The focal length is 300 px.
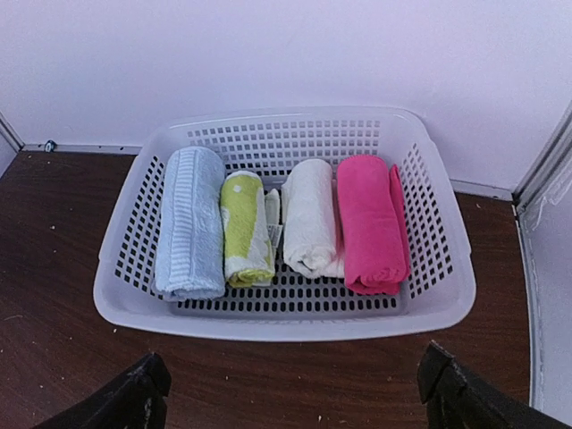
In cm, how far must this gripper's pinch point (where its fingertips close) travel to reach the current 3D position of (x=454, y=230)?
22.3

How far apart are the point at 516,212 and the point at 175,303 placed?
50.0cm

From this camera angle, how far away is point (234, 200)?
33.8 centimetres

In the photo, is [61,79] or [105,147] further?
[105,147]

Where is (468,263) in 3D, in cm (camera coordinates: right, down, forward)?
(15.5, 4.4, 23.0)

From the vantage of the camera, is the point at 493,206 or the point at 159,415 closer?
the point at 159,415

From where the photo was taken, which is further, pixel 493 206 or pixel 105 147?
pixel 105 147

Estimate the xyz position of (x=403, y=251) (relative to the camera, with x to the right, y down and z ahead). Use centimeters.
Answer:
(12.5, 4.3, 31.8)

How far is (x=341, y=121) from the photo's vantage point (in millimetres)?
360

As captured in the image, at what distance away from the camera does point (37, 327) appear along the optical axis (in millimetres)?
319

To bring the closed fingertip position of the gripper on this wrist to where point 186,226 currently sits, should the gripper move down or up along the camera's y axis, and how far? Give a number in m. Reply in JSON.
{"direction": "up", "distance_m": 0.040}

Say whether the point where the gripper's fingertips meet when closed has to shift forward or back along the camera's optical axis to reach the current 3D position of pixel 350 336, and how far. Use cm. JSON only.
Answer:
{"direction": "forward", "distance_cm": 11.6}

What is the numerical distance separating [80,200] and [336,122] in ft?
1.466

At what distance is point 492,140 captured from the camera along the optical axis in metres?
0.350

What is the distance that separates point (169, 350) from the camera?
30.5 cm

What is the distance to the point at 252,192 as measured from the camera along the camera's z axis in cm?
34.6

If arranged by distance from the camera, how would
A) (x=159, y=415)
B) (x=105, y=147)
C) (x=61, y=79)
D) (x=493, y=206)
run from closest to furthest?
(x=159, y=415) → (x=493, y=206) → (x=61, y=79) → (x=105, y=147)

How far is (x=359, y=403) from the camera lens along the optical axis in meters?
0.262

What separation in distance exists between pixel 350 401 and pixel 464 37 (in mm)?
403

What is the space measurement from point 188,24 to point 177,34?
0.023 meters

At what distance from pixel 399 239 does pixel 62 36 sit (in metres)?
0.573

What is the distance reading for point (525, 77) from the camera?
26.0 centimetres

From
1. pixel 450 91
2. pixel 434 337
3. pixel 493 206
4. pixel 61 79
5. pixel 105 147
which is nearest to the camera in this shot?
pixel 434 337

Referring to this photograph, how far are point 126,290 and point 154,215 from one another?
98 mm

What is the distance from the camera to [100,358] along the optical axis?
298mm

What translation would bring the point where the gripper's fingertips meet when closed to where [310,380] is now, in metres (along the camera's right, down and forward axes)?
(0.019, 0.119, 0.189)

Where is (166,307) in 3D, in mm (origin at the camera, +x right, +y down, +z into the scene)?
(-143, 109, 320)
